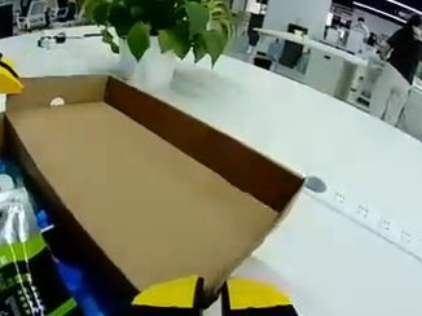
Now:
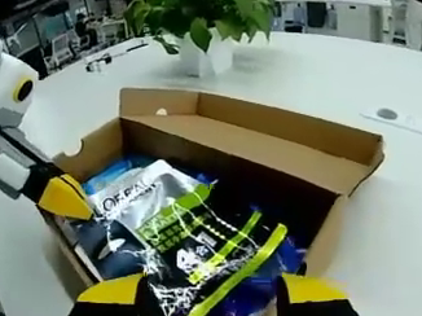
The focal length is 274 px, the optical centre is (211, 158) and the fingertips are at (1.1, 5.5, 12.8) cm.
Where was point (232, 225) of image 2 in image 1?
[42, 303]
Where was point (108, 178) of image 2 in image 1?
out of view
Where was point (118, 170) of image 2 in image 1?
out of view
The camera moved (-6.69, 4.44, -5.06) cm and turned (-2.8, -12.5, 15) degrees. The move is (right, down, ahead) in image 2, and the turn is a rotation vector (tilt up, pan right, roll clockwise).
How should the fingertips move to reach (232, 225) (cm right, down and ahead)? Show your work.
In image 1: (42, 303)
Lens distortion: too large to triangulate
Depth ≈ 19.8 cm
Right of the camera ≈ 1.6 cm
Down from the camera ≈ 5.0 cm
From the fingertips = (right, down, depth) − fingertips = (1.6, 5.0, 19.8) − (1.1, 5.5, 12.8) = (0.5, -0.5, 7.0) cm
Between the fingers? no
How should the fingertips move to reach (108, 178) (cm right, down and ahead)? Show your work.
In image 1: out of view, so can't triangulate
Depth ≈ 33.1 cm
Right of the camera ≈ -13.1 cm
Down from the camera ≈ 2.5 cm
From the fingertips = (right, down, depth) − fingertips = (-13.1, 2.5, 33.1) − (1.1, 5.5, 12.8) = (-14.2, -3.0, 20.3) cm
Between the fingers? no
